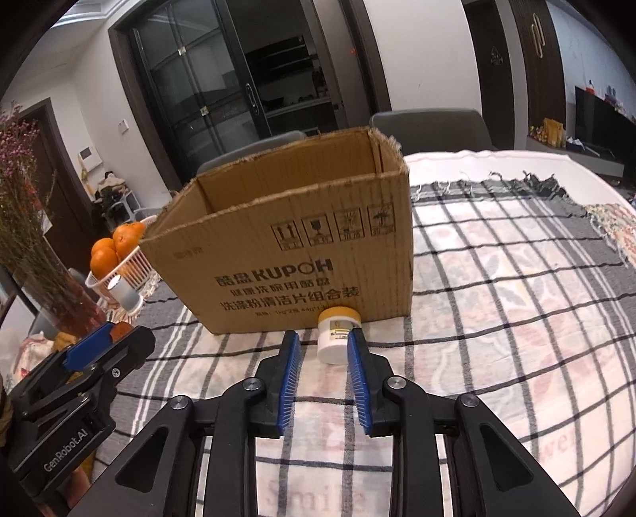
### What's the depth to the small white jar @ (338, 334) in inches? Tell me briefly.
Depth: 8 in.

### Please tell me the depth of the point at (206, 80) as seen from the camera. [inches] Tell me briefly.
41 in from the camera.

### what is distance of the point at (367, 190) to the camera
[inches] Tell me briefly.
5 in or so.

